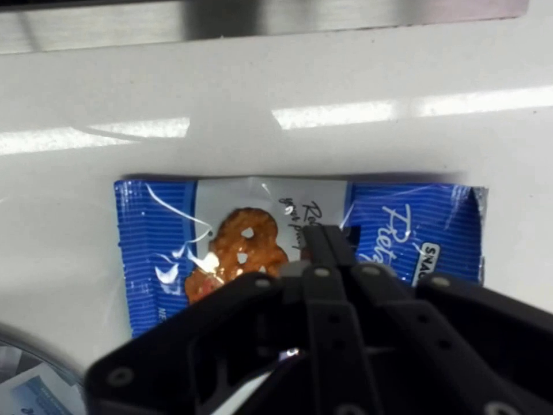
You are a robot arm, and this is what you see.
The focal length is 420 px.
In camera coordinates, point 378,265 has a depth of 13.2 centimeters.
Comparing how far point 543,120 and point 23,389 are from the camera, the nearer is point 23,389.
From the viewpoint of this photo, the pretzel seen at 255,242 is 20.2 centimeters away.
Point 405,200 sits 21.0 centimeters from the camera.
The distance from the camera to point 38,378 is 20.4 centimeters.
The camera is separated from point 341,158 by 21.3 centimeters.
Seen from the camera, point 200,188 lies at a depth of 19.7 centimeters.
